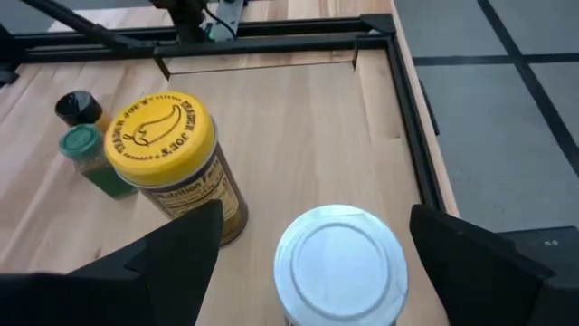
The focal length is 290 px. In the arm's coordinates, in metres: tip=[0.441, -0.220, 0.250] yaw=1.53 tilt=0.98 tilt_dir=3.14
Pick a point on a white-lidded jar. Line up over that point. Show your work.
White-lidded jar: at (339, 263)
Where the gripper would land: (319, 215)
Gap right in the picture ≈ 0.005 m
Gap up in the picture ≈ -0.019 m
Picture right, in the arm's axes = (cos(yaw), sin(yaw)) = (cos(1.53), sin(1.53)) = (0.041, 0.999)
Picture up, in the arm's axes = (-sin(yaw), cos(yaw)) = (-0.999, 0.041)
Move = gap right × picture right + gap up × picture up = 0.005 × (0.041, 0.999) + (-0.019) × (-0.999, 0.041) = (0.019, 0.004) m
Target = tip + move = (0.441, -0.220) + (0.019, 0.004) = (0.460, -0.216) m
Length of the move = √(0.019² + 0.004²) = 0.019 m
Lined up to begin with (within 0.02 m)? 0.019 < 0.02, so yes
